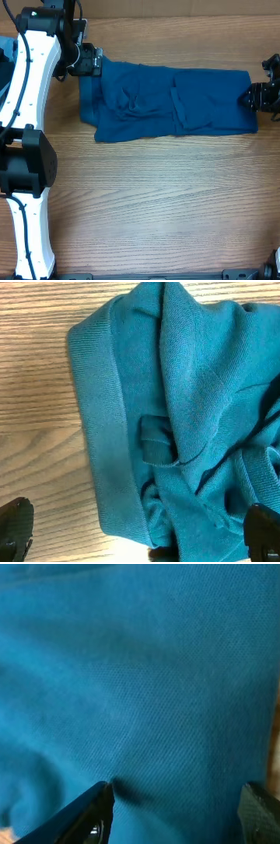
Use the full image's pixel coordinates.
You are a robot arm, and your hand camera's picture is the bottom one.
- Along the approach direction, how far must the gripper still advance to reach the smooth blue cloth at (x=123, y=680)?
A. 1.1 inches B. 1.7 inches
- B
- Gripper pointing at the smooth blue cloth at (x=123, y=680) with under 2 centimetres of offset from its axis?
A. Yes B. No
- B
